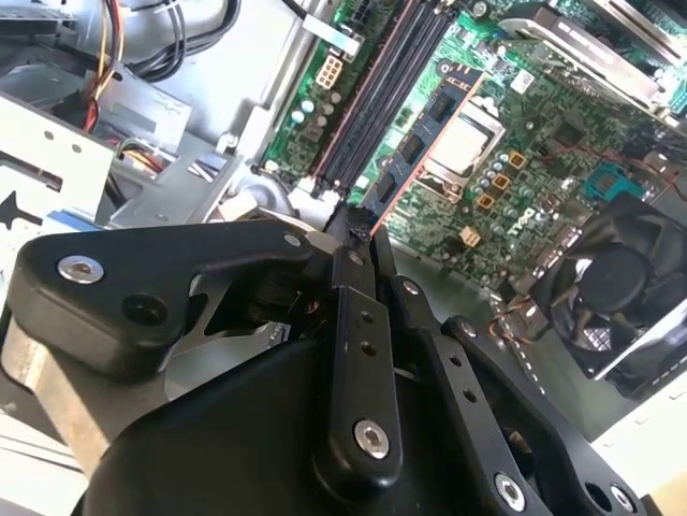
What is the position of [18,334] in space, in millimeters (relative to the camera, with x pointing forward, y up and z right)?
(68, -12, -52)

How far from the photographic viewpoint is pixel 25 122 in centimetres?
15.8

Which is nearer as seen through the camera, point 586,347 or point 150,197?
point 150,197

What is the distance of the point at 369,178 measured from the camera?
1.062 ft

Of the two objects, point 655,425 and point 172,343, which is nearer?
point 172,343

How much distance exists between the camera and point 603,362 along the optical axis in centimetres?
23.3

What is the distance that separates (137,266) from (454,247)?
0.998 ft

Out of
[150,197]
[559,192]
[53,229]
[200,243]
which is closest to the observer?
[200,243]

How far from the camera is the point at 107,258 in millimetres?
75

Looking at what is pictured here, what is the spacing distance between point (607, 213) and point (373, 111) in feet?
0.56

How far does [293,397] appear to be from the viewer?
0.238 feet

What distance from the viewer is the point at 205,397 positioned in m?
0.07

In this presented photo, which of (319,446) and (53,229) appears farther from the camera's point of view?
(53,229)

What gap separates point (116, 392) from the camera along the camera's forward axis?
0.07m

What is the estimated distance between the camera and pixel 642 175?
29.6 centimetres

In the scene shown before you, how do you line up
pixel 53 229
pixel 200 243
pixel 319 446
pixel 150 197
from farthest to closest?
pixel 150 197
pixel 53 229
pixel 200 243
pixel 319 446

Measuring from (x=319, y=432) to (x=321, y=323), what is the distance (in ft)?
0.12

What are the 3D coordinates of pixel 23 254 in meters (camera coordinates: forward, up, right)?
(0.067, 0.000, -0.051)

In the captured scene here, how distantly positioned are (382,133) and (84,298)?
0.858 ft

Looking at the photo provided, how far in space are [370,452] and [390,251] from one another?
90mm

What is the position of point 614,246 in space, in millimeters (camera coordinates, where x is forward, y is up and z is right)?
(264, 7, 171)

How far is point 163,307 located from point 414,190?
27.6 cm

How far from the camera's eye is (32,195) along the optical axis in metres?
0.17
